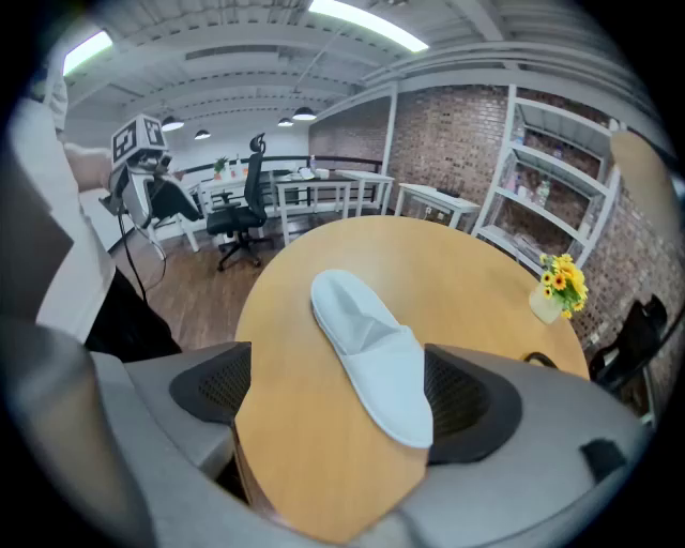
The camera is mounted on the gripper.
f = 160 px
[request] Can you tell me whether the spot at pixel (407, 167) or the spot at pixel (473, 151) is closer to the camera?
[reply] the spot at pixel (473, 151)
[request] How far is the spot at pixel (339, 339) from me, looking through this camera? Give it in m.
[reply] ~0.24 m
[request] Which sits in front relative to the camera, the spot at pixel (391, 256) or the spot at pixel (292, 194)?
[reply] the spot at pixel (391, 256)
